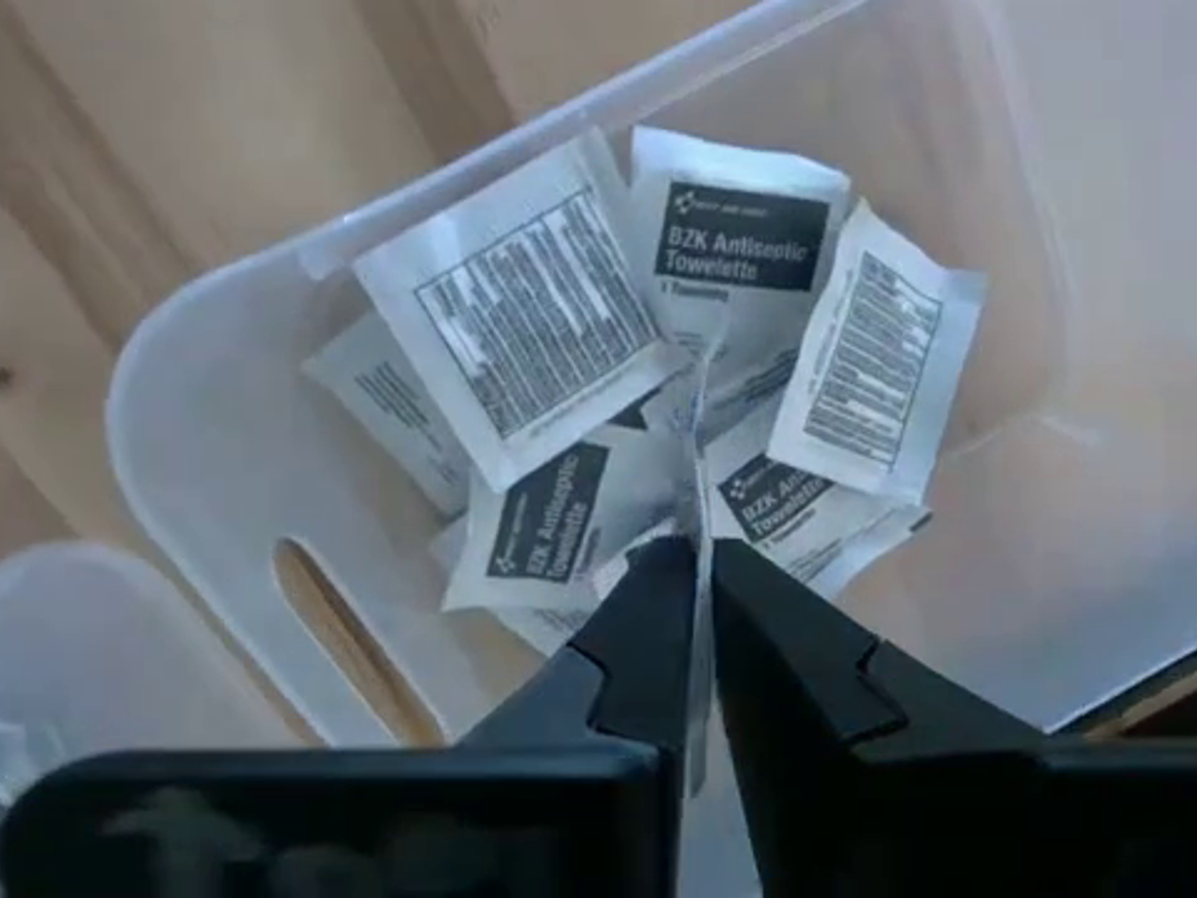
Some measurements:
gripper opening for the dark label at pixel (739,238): 0.02 metres
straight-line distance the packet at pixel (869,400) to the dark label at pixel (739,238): 0.05 metres
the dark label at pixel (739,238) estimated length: 0.04 metres
